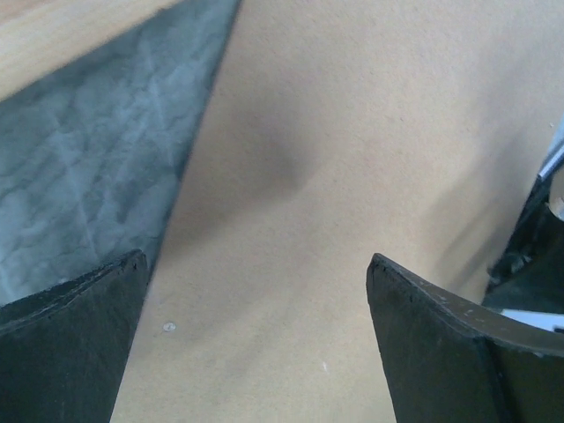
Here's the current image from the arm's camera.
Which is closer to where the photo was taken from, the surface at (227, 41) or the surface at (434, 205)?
The surface at (227, 41)
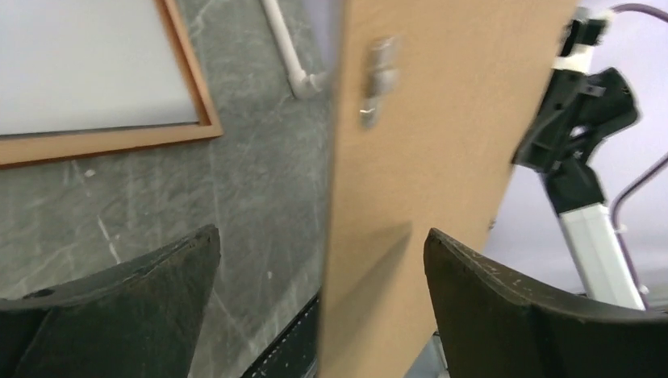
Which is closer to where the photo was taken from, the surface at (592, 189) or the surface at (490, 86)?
The surface at (490, 86)
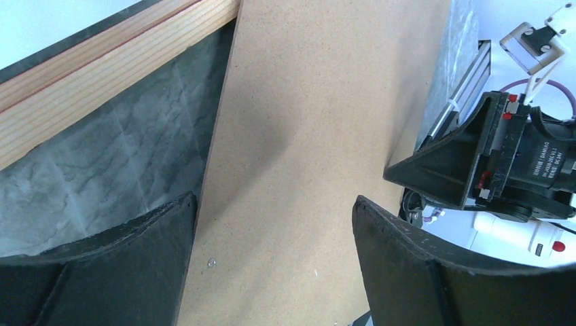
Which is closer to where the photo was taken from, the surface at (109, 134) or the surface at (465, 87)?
The surface at (109, 134)
